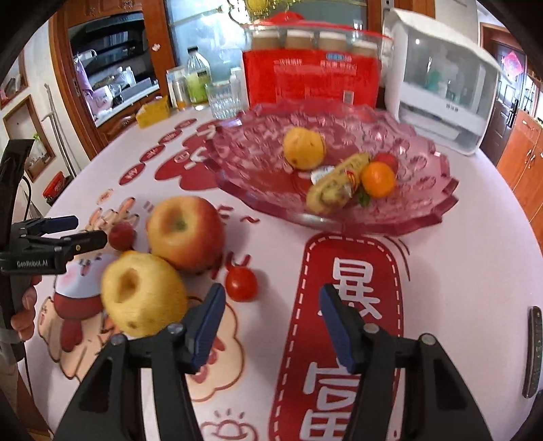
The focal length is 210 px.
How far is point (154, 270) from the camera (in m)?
0.125
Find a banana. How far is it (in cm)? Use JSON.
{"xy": [336, 188], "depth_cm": 13.5}
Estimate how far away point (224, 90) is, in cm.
38.1
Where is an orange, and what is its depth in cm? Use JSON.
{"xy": [378, 179], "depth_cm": 19.0}
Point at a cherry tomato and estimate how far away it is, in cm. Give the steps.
Location: (241, 284)
Edges: (240, 266), (242, 301)
Apparent size = sqrt((242 - 240)^2 + (301 - 266)^2) = 35 px
True size: about 2.7 cm
Depth = focal length * true size / apparent size = 210 * 2.7 / 35 = 16.2 cm
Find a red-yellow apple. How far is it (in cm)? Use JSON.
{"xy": [185, 232], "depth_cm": 15.1}
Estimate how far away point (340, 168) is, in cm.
20.1
